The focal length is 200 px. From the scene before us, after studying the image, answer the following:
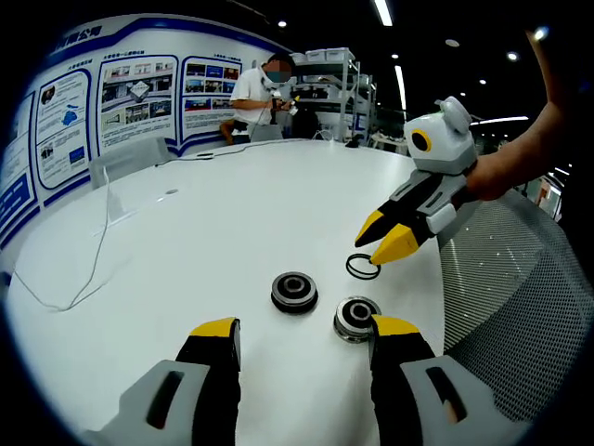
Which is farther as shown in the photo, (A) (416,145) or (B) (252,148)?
(B) (252,148)

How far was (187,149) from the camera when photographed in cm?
191.8

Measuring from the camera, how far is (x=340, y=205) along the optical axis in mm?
391

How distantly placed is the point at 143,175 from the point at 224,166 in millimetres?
396

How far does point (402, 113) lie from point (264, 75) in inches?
198.47

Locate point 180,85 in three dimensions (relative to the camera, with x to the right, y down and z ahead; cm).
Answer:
(-134.2, -158.0, 142.1)

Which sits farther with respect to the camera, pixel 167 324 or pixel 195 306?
pixel 195 306

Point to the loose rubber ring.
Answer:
(364,267)

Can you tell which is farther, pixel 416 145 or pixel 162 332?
pixel 416 145

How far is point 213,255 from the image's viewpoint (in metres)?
0.236

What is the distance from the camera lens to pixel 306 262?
9.34 inches

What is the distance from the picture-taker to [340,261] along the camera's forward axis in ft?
0.793

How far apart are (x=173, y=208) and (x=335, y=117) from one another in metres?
2.833

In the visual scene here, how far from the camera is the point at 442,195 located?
15.3cm

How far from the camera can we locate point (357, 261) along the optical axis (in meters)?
0.242

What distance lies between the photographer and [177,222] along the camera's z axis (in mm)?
301

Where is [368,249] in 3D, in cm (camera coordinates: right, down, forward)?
(9.3, 3.0, 26.6)

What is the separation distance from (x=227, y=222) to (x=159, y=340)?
0.722 feet
